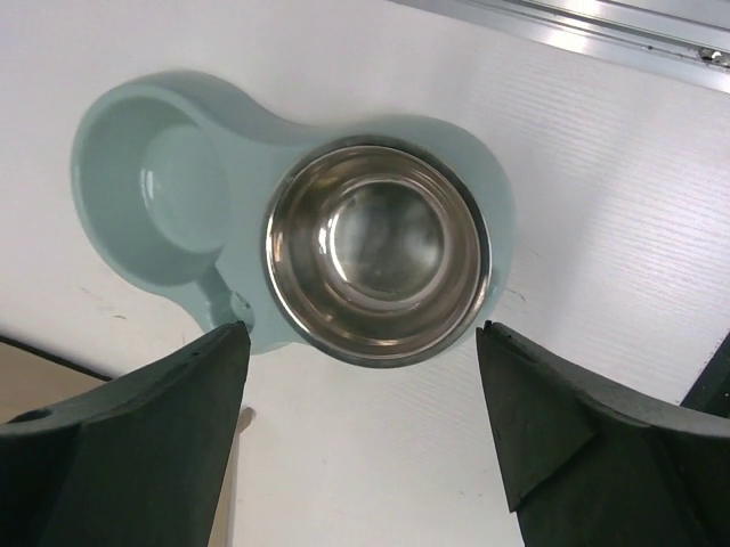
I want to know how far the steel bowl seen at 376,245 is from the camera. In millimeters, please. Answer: 286
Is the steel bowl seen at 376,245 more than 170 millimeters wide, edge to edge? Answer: Nope
